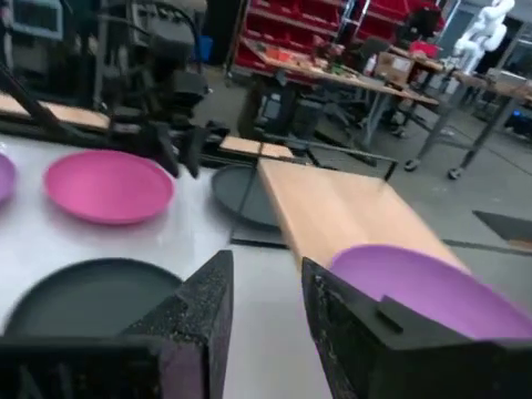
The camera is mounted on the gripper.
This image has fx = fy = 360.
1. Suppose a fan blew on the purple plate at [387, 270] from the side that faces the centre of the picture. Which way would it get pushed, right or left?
right
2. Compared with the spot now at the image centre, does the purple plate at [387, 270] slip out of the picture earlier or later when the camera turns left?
earlier
